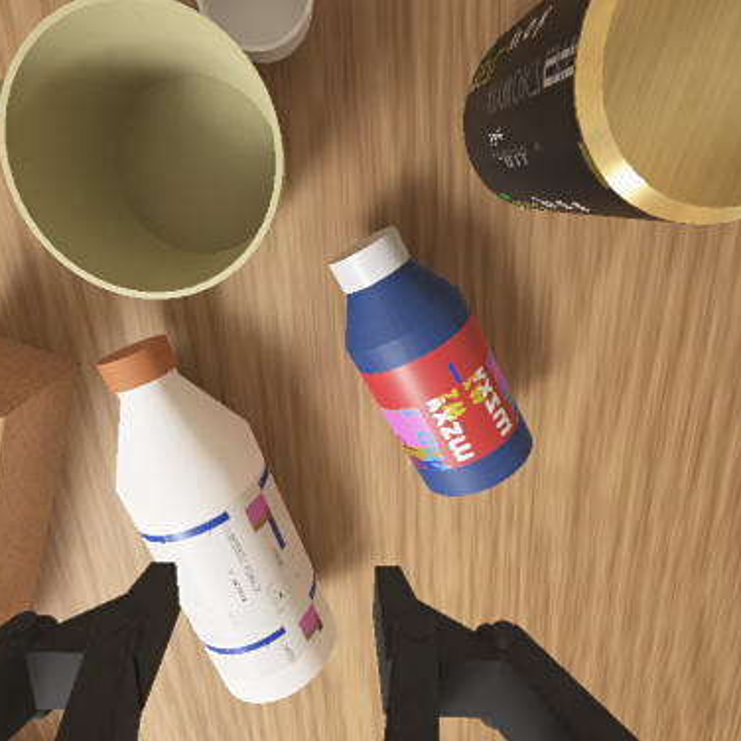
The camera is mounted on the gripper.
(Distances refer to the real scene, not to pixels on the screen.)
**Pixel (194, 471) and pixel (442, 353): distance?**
Around 107 mm.

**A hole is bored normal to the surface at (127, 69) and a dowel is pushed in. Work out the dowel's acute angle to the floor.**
Around 3 deg.

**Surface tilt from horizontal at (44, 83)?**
Around 87 deg.

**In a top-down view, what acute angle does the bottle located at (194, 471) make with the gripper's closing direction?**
Around 70 deg.

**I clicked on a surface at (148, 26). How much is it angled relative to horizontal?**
Around 87 deg.

